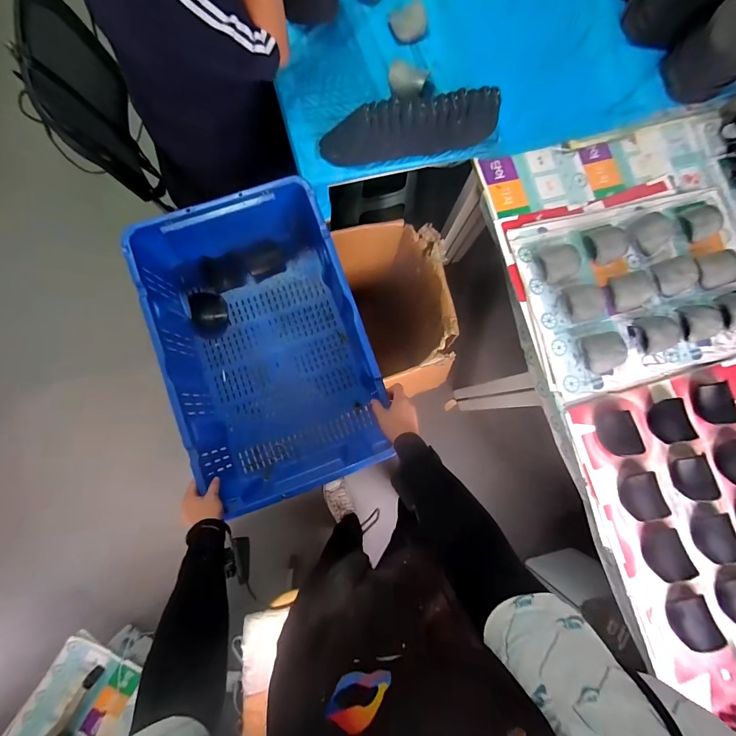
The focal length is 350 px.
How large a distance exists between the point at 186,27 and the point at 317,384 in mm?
862

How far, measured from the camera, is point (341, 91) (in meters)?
0.87

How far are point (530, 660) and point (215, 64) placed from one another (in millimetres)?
1225

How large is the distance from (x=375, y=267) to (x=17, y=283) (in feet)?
5.58

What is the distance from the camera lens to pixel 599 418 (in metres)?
0.77

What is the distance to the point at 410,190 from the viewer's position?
160.0 centimetres

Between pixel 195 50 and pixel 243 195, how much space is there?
0.37m

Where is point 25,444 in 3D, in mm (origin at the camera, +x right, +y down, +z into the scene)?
(-1589, 357, 1606)

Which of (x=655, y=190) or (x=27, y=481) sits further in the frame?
(x=27, y=481)

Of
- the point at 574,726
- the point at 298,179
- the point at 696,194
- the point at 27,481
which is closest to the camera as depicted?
the point at 574,726

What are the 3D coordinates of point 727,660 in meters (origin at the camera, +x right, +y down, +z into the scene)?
(0.760, 0.620, 0.733)

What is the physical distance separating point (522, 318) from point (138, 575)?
7.047 feet

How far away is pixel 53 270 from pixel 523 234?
2028 mm

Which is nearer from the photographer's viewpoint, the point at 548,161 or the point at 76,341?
the point at 548,161

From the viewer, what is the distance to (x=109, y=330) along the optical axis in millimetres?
1785

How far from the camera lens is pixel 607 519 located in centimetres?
73.8

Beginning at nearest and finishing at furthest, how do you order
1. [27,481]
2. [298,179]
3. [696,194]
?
[298,179] → [696,194] → [27,481]

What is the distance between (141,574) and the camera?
1.77 m

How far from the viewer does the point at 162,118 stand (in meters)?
0.91

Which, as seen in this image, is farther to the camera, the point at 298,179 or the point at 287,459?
the point at 287,459

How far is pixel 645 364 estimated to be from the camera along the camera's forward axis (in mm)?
797

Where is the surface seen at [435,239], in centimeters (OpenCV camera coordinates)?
(19.5, -37.4, 100.4)

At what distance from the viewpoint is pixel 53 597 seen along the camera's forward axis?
1.62m
